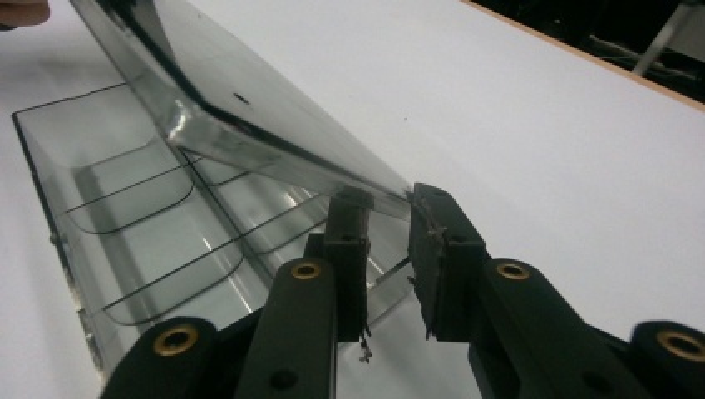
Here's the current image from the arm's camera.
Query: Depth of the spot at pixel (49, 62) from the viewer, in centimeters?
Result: 29 centimeters
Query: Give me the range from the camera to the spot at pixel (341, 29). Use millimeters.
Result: 371 millimeters
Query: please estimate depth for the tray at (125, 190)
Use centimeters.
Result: 21 centimeters
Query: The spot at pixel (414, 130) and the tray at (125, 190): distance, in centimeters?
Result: 19 centimeters
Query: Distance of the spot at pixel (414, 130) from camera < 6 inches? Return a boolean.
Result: false
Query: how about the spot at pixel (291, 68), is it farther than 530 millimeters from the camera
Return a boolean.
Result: false
